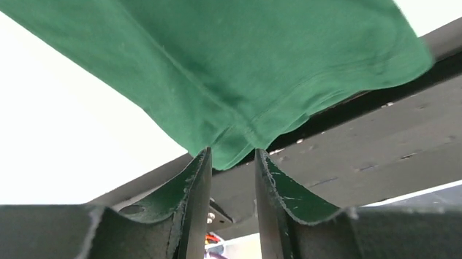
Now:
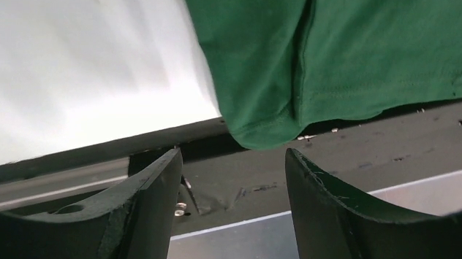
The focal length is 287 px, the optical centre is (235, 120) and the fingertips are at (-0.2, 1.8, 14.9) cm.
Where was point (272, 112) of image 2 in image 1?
[212, 142]
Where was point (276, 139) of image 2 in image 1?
[226, 161]
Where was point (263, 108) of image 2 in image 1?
[205, 140]
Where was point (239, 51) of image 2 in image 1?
[163, 109]
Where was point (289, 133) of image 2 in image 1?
[232, 156]
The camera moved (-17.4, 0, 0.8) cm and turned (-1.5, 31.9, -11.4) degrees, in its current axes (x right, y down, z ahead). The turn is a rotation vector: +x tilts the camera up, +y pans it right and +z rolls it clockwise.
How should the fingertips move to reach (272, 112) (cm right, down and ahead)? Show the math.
Match in image 1: (212, 142)
Lens distortion: small
With the camera's turn undone = (212, 142) rotated by (1.5, -31.9, 11.4) degrees = (20, 114)
Shift in x = 20 - 272 = -252 px
Pixels from centre = 20 - 235 = -215 px
Depth = (focal length · move right - pixels from centre · move ahead) / shift = (287 · (-17.4) - (-215) · 0.8) / (-252) = (-4993.8 - (-172)) / (-252) = -4821.8 / (-252) = 19.1 cm
Right of the camera = (x - centre x) · depth / focal length = (272 - 235) · 19.1 / 287 = 2.5 cm
Down from the camera = (y - centre y) · depth / focal length = (112 - 120) · 19.1 / 287 = -0.5 cm
Offset = (right, down, depth) - fingertips = (2.5, -0.5, 19.1) - (-0.2, 1.8, 14.9) = (2.7, -2.3, 4.2) cm
If I closed now, would that point be between the fingertips? no
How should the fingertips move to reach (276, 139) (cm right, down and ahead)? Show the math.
Match in image 1: (226, 161)
Lens distortion: small
With the camera's turn undone = (226, 161) rotated by (1.5, -31.9, 11.4) degrees = (35, 139)
Shift in x = 35 - 276 = -241 px
Pixels from centre = 35 - 235 = -200 px
Depth = (focal length · move right - pixels from centre · move ahead) / shift = (287 · (-17.4) - (-200) · 0.8) / (-241) = (-4993.8 - (-160)) / (-241) = -4833.8 / (-241) = 20.1 cm
Right of the camera = (x - centre x) · depth / focal length = (276 - 235) · 20.1 / 287 = 2.9 cm
Down from the camera = (y - centre y) · depth / focal length = (139 - 120) · 20.1 / 287 = 1.3 cm
Offset = (right, down, depth) - fingertips = (2.9, 1.3, 20.1) - (-0.2, 1.8, 14.9) = (3.1, -0.5, 5.2) cm
If I closed now, would that point be between the fingertips? no
